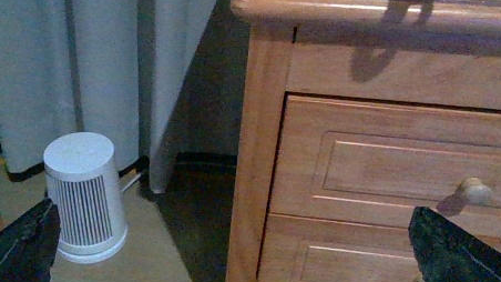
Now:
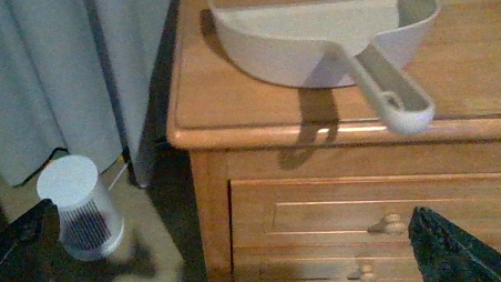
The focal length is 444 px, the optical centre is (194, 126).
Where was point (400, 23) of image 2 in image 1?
hidden
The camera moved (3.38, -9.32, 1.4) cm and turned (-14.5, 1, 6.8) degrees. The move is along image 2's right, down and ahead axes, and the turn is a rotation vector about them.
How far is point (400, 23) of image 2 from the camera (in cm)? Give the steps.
In image 1: hidden, so can't triangulate
Estimated depth ~ 46.9 cm
